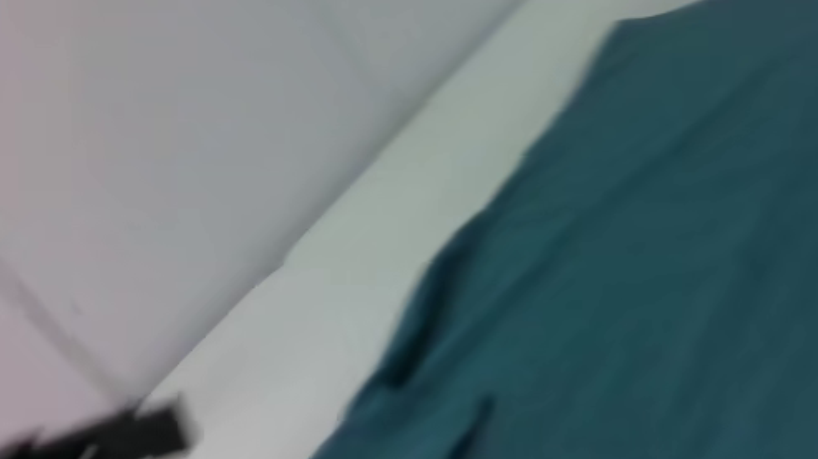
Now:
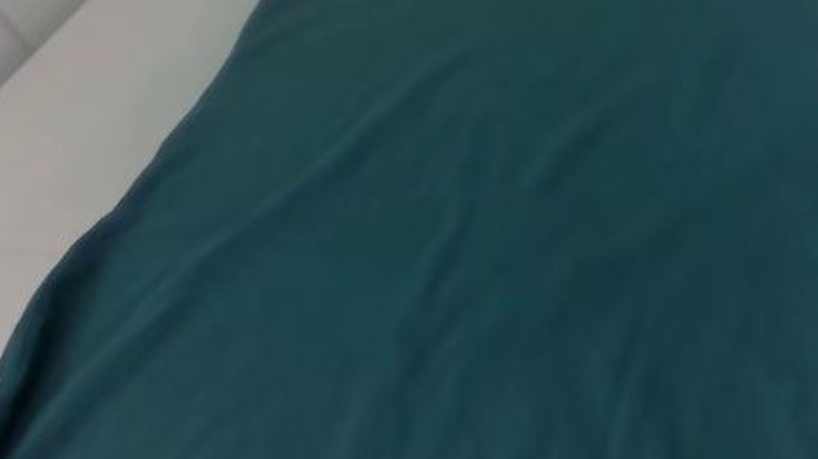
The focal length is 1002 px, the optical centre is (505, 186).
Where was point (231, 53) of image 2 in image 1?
[580, 82]
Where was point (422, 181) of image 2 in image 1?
[757, 145]
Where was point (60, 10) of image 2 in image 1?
[437, 79]
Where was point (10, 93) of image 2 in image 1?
[400, 143]
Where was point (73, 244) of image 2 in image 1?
[456, 230]
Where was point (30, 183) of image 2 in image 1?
[419, 200]
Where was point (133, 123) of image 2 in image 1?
[500, 146]
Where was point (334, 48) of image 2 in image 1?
[671, 63]
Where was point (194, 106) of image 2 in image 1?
[550, 125]
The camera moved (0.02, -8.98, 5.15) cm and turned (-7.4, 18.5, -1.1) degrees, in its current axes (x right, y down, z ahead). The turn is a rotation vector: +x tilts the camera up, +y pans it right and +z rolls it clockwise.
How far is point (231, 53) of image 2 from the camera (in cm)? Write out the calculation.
Same point in image 1: (580, 82)
Lens distortion: small
Corrected for the turn = (580, 82) rotated by (7.4, -18.5, 1.1) degrees = (252, -59)
Disparity in y = -59 − 53 = -112 px
Pixels from centre = -59 − 186 = -245 px
Depth = (focal length × move down − pixels from centre × move ahead) / disparity = (1002 × (-8.98) − (-245) × 5.15) / (-112) = (-8997.96 − (-1261.75)) / (-112) = -7736.21 / (-112) = 69.1 cm
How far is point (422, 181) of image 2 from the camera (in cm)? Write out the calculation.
Same point in image 1: (757, 145)
Lens distortion: small
Corrected for the turn = (757, 145) rotated by (7.4, -18.5, 1.1) degrees = (431, 18)
Disparity in y = 18 − 181 = -163 px
Pixels from centre = 18 − 186 = -168 px
Depth = (focal length × move down − pixels from centre × move ahead) / disparity = (1002 × (-8.98) − (-168) × 5.15) / (-163) = (-8997.96 − (-865.2)) / (-163) = -8132.76 / (-163) = 49.9 cm
